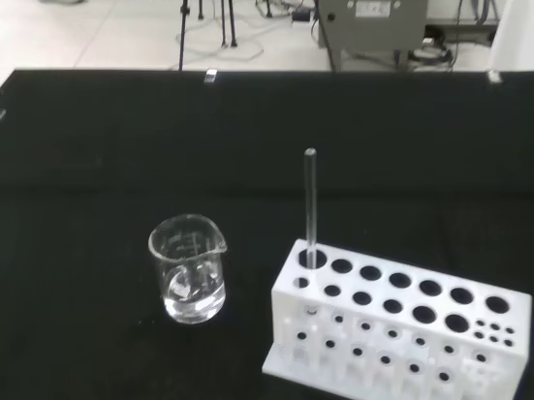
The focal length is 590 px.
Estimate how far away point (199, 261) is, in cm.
57.3
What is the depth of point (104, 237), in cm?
72.1
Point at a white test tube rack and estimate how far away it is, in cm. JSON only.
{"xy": [407, 323], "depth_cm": 51.4}
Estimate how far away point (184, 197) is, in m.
0.78
